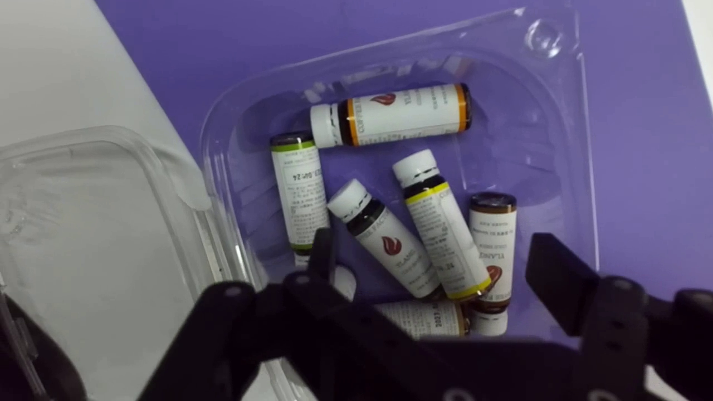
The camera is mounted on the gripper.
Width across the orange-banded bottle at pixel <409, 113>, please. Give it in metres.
approximately 0.023 metres
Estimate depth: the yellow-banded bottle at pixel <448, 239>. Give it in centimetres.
approximately 20.9 centimetres
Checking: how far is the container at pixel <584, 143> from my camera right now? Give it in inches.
approximately 8.7 inches
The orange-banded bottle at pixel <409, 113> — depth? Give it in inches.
approximately 7.6 inches
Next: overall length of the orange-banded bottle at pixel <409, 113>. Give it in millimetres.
approximately 77 millimetres
